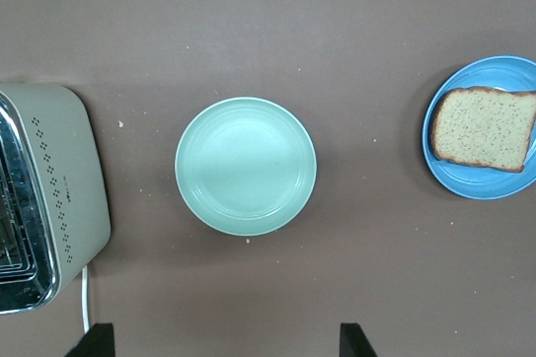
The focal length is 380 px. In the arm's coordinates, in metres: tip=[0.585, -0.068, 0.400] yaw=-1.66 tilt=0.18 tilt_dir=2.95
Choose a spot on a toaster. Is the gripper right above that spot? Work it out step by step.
Toaster: pixel (16, 147)
Going straight down, the gripper lands at: (250, 156)
Gap right in the image ≈ -0.228 m
Gap up in the image ≈ 0.046 m
Image right, in the arm's axes = (cos(yaw), sin(yaw)) = (cos(-1.66), sin(-1.66)) = (-0.089, -0.996)
Image up, in the arm's axes = (-sin(yaw), cos(yaw)) = (0.996, -0.089)
Move = gap right × image right + gap up × image up = -0.228 × (-0.089, -0.996) + 0.046 × (0.996, -0.089) = (0.066, 0.223) m
Target = tip + move = (0.585, -0.068) + (0.066, 0.223) = (0.651, 0.155) m
Distance to move = √(0.066² + 0.223²) = 0.233 m
Lined up (within 0.02 m)? 0.233 ≥ 0.02, so no
